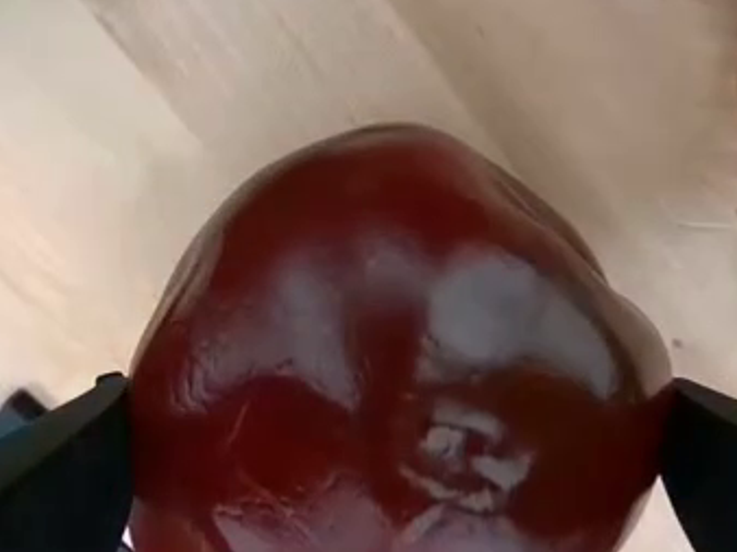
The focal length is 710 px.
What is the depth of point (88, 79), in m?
0.132
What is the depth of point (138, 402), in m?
0.094
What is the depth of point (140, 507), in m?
0.095
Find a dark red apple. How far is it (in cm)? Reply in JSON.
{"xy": [397, 409], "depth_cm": 8.1}
